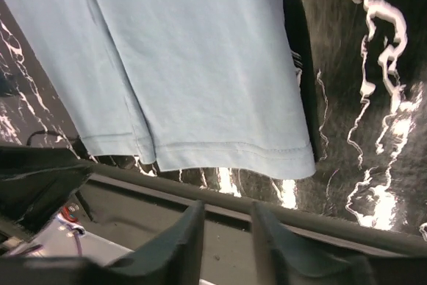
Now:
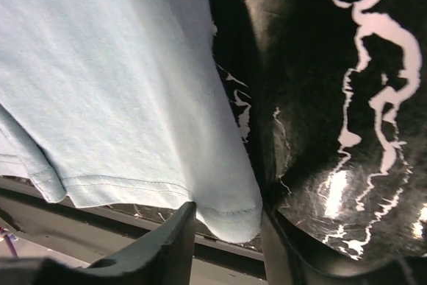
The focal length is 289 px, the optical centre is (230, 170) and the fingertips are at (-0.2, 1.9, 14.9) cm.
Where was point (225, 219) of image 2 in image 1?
[283, 156]
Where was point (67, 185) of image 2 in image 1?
[158, 152]
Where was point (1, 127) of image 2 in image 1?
[127, 100]
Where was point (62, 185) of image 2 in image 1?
[154, 151]
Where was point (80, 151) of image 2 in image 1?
[174, 122]
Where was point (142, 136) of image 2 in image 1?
[225, 103]
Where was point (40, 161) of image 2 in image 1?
[144, 129]
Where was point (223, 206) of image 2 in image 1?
[283, 144]
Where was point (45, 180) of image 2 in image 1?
[145, 145]
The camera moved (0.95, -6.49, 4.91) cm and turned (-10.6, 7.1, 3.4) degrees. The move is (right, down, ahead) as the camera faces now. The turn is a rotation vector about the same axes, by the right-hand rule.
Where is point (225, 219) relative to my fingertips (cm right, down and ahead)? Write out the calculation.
In image 1: (283, 156)
Lens distortion: small
With the camera's turn undone = (283, 156) rotated by (10.6, -7.1, -3.4) degrees = (245, 100)
Parallax in y = 100 - 219 = -119 px
Pixels from centre = 100 - 170 = -70 px
Depth = (focal length × move down - pixels from centre × move ahead) / parallax = (289 × (-6.49) - (-70) × 4.91) / (-119) = (-1875.61 - (-343.7)) / (-119) = -1531.91 / (-119) = 12.9 cm
Right of the camera = (x - centre x) × depth / focal length = (225 - 230) × 12.9 / 289 = -0.2 cm
Down from the camera = (y - centre y) × depth / focal length = (219 - 170) × 12.9 / 289 = 2.2 cm
From the fingertips = (right, down, depth) - fingertips = (-0.2, 2.2, 12.9) - (-0.2, 1.9, 14.9) = (0.0, 0.3, -2.0) cm
Between the fingers? maybe
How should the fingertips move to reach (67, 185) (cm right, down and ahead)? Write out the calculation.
In image 1: (158, 152)
Lens distortion: small
With the camera's turn undone = (158, 152) rotated by (10.6, -7.1, -3.4) degrees = (113, 101)
Parallax in y = 101 - 185 = -84 px
Pixels from centre = 101 - 170 = -69 px
Depth = (focal length × move down - pixels from centre × move ahead) / parallax = (289 × (-6.49) - (-69) × 4.91) / (-84) = (-1875.61 - (-338.79)) / (-84) = -1536.82 / (-84) = 18.3 cm
Right of the camera = (x - centre x) × depth / focal length = (67 - 230) × 18.3 / 289 = -10.3 cm
Down from the camera = (y - centre y) × depth / focal length = (185 - 170) × 18.3 / 289 = 0.9 cm
From the fingertips = (right, down, depth) - fingertips = (-10.3, 0.9, 18.3) - (-0.2, 1.9, 14.9) = (-10.1, -1.0, 3.4) cm
Between the fingers? no
